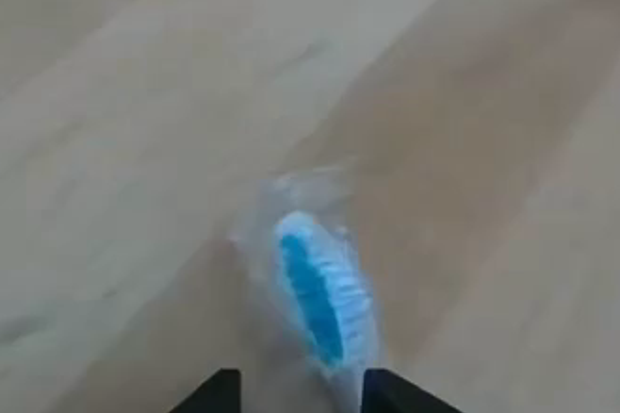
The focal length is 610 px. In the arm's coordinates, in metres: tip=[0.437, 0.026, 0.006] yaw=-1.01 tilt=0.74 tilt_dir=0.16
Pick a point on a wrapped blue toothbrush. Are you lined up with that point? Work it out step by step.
Wrapped blue toothbrush: at (315, 297)
Going straight down, the gripper lands at: (281, 395)
Error right in the image ≈ 0.005 m
Error up in the image ≈ 0.018 m
Image right, in the arm's axes = (cos(yaw), sin(yaw)) = (cos(-1.01), sin(-1.01)) = (0.532, -0.847)
Image up, in the arm's axes = (-sin(yaw), cos(yaw)) = (0.847, 0.532)
Move = error right * image right + error up * image up = 0.005 * (0.532, -0.847) + 0.018 * (0.847, 0.532) = (0.018, 0.005) m
New position = tip + move = (0.437, 0.026) + (0.018, 0.005) = (0.455, 0.031) m
Length of the move = sqrt(0.018^2 + 0.005^2) = 0.019 m
Lined up (within 0.02 m)? 0.019 < 0.02, so yes
